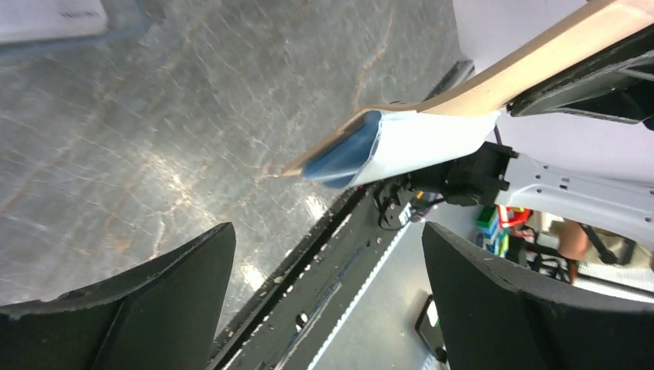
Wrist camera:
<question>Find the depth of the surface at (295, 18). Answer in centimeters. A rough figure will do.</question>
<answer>Approximately 34 centimeters.</answer>
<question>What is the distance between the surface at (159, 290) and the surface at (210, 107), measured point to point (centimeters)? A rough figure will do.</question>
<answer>Estimated: 24 centimeters.</answer>
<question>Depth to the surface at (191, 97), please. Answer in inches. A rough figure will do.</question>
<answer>It's 11 inches away.</answer>
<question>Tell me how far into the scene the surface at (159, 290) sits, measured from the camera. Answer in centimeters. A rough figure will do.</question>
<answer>I'd say 8 centimeters.</answer>
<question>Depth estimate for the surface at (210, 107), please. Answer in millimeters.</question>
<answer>It's about 288 millimeters away.</answer>
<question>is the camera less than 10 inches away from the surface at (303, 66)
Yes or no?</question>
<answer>no</answer>
